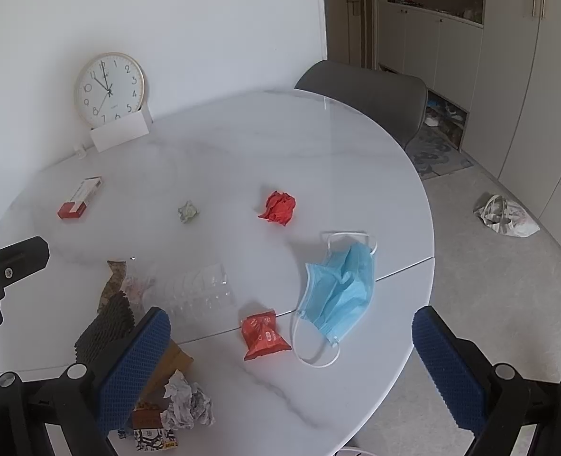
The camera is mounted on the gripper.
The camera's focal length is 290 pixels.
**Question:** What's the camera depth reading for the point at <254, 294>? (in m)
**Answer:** 0.408 metres

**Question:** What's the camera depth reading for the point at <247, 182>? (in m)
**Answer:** 0.581 metres

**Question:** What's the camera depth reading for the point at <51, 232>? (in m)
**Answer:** 0.563 metres

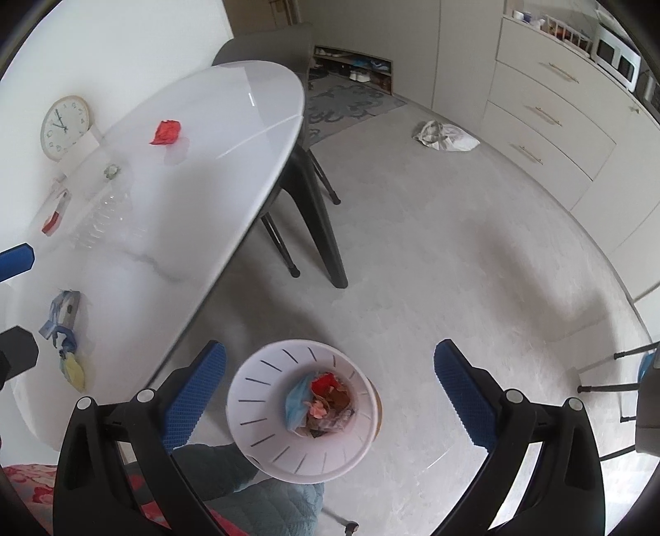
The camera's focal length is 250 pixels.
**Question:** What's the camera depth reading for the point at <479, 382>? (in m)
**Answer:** 0.071 metres

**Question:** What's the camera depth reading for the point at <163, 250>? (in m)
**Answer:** 0.253 metres

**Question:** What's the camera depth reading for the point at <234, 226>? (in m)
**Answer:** 0.252 metres

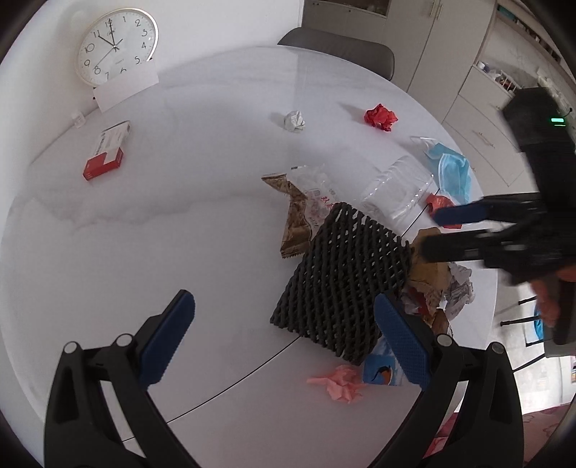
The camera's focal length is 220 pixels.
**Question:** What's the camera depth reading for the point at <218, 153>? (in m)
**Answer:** 0.312 metres

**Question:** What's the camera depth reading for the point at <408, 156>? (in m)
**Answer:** 0.351 metres

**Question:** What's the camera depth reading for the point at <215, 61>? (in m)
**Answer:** 0.515 metres

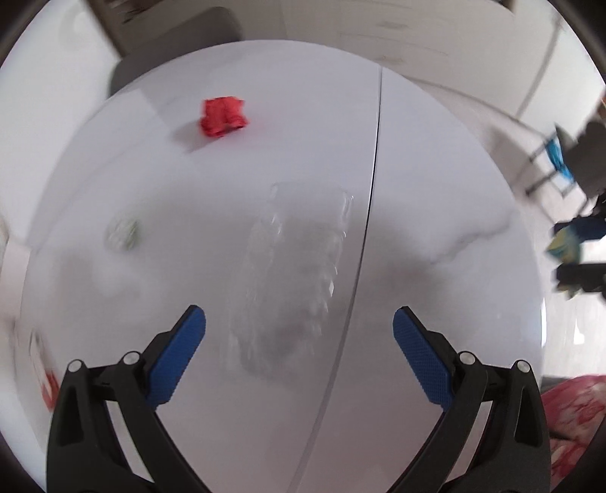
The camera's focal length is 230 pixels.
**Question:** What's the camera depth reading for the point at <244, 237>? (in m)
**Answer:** 0.187 metres

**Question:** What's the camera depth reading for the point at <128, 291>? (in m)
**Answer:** 0.185 metres

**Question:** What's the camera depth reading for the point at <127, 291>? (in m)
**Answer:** 0.185 metres

